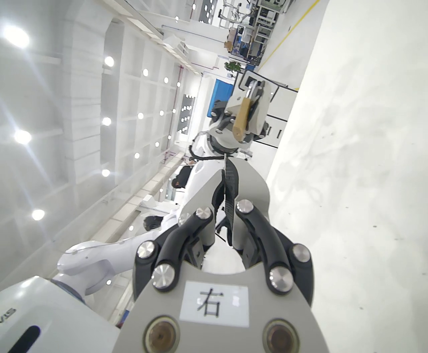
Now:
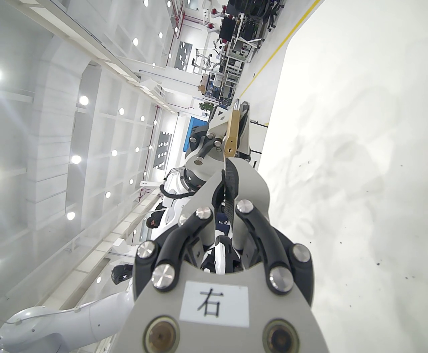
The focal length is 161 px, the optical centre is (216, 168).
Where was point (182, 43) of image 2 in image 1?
out of view
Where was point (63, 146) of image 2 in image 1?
[94, 108]
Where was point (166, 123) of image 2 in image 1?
[189, 86]
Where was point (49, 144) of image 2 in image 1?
[81, 107]
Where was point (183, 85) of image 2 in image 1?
[209, 41]
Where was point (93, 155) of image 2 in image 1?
[121, 118]
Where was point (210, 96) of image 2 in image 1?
[237, 54]
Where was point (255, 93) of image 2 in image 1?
[288, 51]
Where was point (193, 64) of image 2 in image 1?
[220, 16]
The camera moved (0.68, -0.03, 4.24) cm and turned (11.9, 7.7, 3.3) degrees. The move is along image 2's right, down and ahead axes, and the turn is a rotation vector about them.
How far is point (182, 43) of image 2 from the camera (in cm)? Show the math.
In image 1: out of view, so can't triangulate
Depth ~ 625.8 cm
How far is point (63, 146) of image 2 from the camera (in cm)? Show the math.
In image 1: (94, 108)
Lens distortion: too large to triangulate
Depth ~ 329.9 cm
